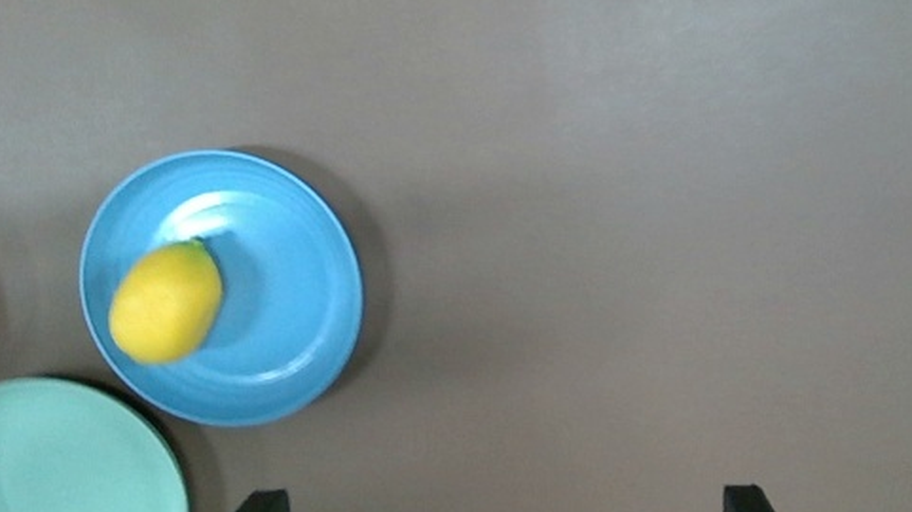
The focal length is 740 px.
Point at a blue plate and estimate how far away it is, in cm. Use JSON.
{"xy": [277, 346], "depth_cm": 54.0}
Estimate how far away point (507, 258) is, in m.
0.534
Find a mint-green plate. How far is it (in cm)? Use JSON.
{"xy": [67, 493], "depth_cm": 56.2}
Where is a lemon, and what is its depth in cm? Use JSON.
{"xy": [167, 298], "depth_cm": 48.7}
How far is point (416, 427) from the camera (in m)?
0.557
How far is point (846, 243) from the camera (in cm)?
52.7
